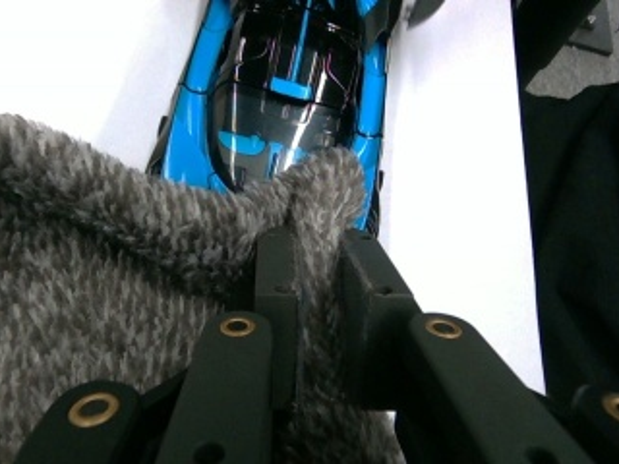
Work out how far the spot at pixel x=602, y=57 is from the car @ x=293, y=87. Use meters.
1.374 m.
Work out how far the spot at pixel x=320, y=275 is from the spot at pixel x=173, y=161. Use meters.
0.053 m.
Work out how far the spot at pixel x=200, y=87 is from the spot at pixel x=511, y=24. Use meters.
0.155 m.
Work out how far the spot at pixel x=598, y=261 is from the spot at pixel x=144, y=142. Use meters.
0.240 m.
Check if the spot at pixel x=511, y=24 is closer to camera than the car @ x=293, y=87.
No.
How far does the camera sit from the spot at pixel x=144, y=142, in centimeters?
13.8 cm.
